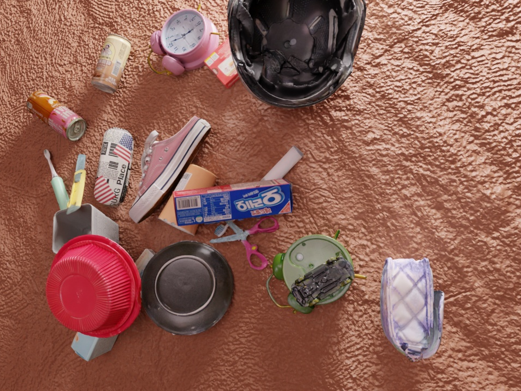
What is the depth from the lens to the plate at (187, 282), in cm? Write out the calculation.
Edge pixels: (187, 241), (187, 335)
Real span across the line of sight ≈ 17.5 cm
Span in the image = 335 - 241 = 94 px
Focal length ≈ 500 px
Depth = focal length × real span / span in the image = 500 × 17.5 / 94 = 93.1 cm
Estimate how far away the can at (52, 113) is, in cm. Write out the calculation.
Edge pixels: (29, 95), (84, 133)
Real span across the line of sight ≈ 15.0 cm
Span in the image = √((84 - 29)² + (133 - 95)²) = 67 px
Depth = focal length × real span / span in the image = 500 × 15.0 / 67 = 111.9 cm
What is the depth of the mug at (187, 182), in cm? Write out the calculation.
Edge pixels: (205, 168), (175, 227)
Real span across the line of sight ≈ 12.8 cm
Span in the image = √((205 - 175)² + (227 - 168)²) = 66 px
Depth = focal length × real span / span in the image = 500 × 12.8 / 66 = 97.0 cm
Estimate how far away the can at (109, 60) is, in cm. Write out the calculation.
Edge pixels: (120, 36), (102, 90)
Real span across the line of sight ≈ 12.6 cm
Span in the image = √((120 - 102)² + (90 - 36)²) = 57 px
Depth = focal length × real span / span in the image = 500 × 12.6 / 57 = 110.5 cm
